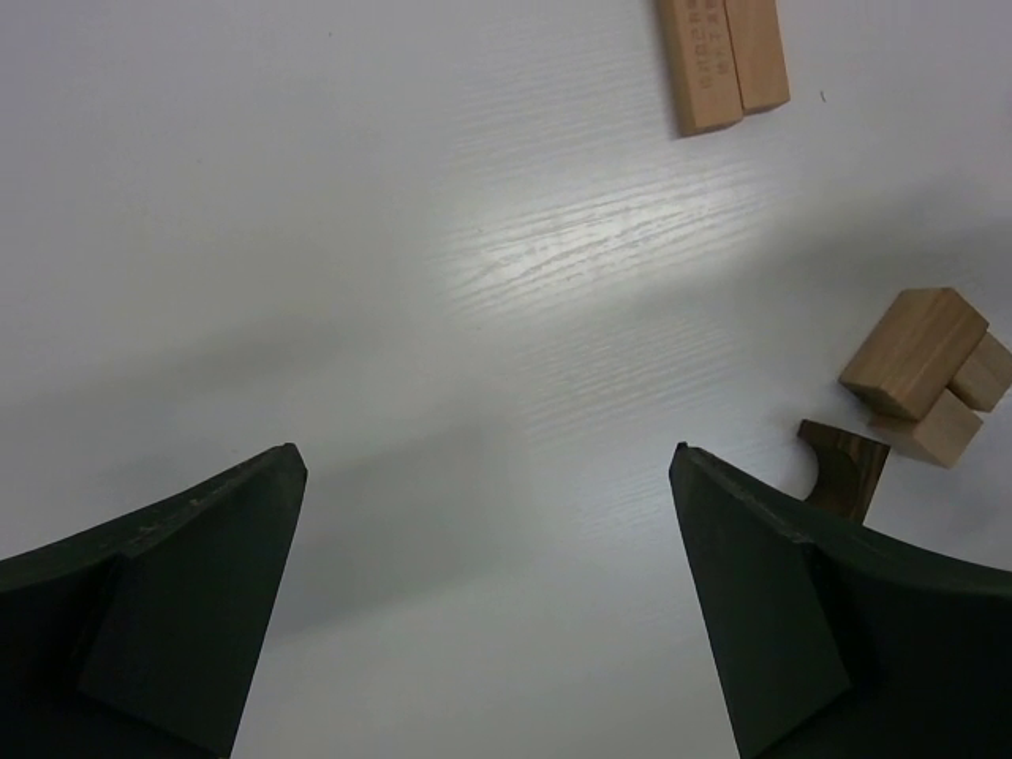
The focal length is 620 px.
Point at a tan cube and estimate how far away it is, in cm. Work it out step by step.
Pixel: (936, 438)
Endpoints: (904, 453), (955, 396)
Span in pixels = √((955 − 904)² + (453 − 396)²) = 76 px
True span ≈ 3.7 cm
Depth = focal length × true span ÷ span in pixels = 620 × 3.7 ÷ 76 = 30.2 cm
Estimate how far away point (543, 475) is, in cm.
29.6
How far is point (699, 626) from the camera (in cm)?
31.9
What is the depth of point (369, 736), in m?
0.295
